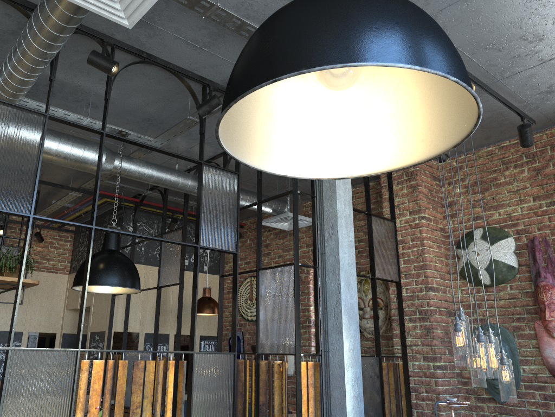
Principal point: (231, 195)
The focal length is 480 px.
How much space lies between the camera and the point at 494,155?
4412mm

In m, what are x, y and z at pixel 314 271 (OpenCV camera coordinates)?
(0.66, 0.61, 3.83)

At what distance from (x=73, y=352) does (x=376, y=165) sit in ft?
6.47

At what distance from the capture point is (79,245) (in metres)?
7.39

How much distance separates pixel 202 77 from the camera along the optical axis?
3.21 meters

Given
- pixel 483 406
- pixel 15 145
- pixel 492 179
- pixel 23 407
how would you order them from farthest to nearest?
pixel 492 179 > pixel 483 406 > pixel 15 145 > pixel 23 407

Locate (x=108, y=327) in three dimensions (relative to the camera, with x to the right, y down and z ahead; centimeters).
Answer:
(-153, 164, 595)

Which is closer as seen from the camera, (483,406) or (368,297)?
(483,406)

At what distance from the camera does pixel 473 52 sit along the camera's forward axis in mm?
3123

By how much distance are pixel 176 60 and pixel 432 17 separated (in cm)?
164

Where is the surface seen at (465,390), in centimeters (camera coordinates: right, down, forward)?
(204, 170, 418)

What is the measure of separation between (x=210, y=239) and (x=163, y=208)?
2363 millimetres

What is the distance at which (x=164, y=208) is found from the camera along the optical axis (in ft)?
18.0

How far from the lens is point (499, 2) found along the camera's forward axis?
2.68 meters

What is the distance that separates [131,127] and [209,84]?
1.30 m

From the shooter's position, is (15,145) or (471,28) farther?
(471,28)

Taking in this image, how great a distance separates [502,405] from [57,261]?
240 inches

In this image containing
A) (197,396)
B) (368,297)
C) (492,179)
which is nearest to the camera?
(197,396)

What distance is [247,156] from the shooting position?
117cm

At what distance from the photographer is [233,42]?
3077 millimetres

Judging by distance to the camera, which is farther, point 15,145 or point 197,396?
point 197,396

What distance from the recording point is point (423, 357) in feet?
13.7

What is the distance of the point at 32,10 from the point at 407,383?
4.08 meters
